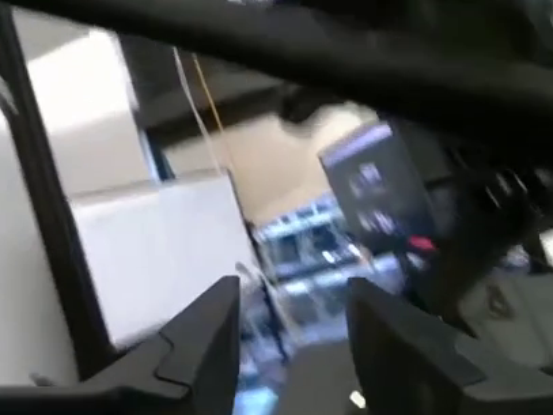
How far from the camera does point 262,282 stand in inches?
128.71

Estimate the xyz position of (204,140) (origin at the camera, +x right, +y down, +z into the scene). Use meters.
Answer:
(-0.574, -0.527, 3.471)

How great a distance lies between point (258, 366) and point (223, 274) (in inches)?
32.54

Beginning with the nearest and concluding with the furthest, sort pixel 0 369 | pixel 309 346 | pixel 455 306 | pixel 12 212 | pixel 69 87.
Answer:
pixel 455 306, pixel 309 346, pixel 0 369, pixel 12 212, pixel 69 87

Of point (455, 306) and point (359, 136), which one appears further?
point (359, 136)

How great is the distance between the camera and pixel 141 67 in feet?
11.586

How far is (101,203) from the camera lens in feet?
8.440

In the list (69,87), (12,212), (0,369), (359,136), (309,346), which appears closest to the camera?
(359,136)

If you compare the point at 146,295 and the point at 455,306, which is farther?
the point at 146,295

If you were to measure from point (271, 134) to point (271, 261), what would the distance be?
3.251 ft

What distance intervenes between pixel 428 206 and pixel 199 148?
275.2cm

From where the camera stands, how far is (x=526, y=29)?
18.4 centimetres

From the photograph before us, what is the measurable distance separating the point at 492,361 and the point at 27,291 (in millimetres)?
3183

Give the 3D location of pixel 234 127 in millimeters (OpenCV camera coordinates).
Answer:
(-334, -627, 3449)

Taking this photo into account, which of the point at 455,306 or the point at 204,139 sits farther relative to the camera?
the point at 204,139

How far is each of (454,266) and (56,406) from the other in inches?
13.24

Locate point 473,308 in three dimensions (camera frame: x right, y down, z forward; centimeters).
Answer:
(47.2, 24.2, 106.9)

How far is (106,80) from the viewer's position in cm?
333.2

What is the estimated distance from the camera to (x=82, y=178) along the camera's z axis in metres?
3.178

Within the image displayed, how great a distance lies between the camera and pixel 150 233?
275.1 cm

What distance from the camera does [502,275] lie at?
125.5 centimetres

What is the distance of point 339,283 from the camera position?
336.4 centimetres

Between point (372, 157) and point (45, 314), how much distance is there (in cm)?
259.5
